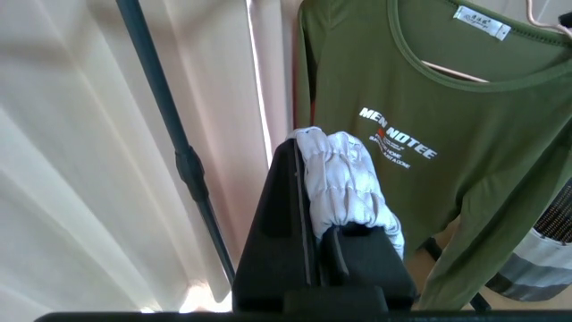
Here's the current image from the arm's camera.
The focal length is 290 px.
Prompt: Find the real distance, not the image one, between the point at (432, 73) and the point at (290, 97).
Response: 25.6 centimeters

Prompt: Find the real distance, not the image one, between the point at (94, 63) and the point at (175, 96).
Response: 13.7 centimeters

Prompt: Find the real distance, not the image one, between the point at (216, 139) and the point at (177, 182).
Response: 12.8 centimeters

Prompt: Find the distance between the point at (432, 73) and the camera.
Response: 39.4 centimeters

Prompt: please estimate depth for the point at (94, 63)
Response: 46.1 centimeters

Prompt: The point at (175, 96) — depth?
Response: 55.1 centimeters

